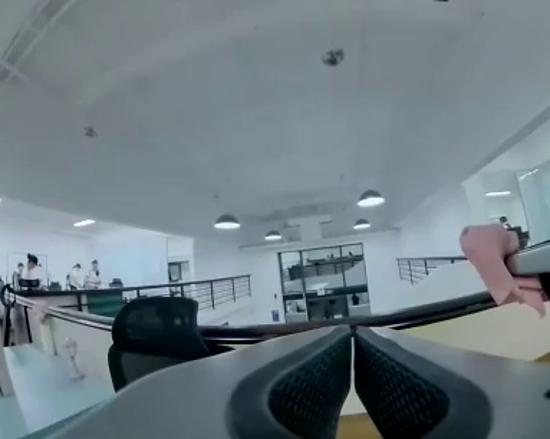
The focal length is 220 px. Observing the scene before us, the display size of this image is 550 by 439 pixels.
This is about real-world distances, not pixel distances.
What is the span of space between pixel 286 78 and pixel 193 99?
134.2 cm

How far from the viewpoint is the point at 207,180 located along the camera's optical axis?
4964 mm

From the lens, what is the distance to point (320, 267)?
19.469 feet

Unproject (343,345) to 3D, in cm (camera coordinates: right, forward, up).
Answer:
(3.0, 9.2, -6.1)

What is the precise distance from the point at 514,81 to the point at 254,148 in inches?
155.88

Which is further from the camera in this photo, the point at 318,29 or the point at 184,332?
the point at 318,29

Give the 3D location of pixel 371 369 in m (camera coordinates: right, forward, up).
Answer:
(0.039, 0.081, -0.070)

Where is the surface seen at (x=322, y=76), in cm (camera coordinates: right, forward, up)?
(51.5, 257.0, 191.4)

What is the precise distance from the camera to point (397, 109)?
2.865m

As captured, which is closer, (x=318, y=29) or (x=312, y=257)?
(x=318, y=29)

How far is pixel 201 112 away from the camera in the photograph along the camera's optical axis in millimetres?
3211

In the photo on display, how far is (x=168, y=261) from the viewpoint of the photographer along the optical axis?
5395 mm

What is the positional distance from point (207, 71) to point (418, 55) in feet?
8.824

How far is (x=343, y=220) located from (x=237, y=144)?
347.0 centimetres

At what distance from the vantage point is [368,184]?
4.744m

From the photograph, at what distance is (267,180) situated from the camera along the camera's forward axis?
198.90 inches

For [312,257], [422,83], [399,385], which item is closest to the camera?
[399,385]

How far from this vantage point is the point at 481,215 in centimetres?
240.9

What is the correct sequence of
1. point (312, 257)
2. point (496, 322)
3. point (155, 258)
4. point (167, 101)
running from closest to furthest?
point (496, 322), point (167, 101), point (155, 258), point (312, 257)

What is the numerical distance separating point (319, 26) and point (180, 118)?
2.359 metres

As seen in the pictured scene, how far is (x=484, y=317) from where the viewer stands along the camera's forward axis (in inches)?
16.87

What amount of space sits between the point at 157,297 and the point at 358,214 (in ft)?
18.155
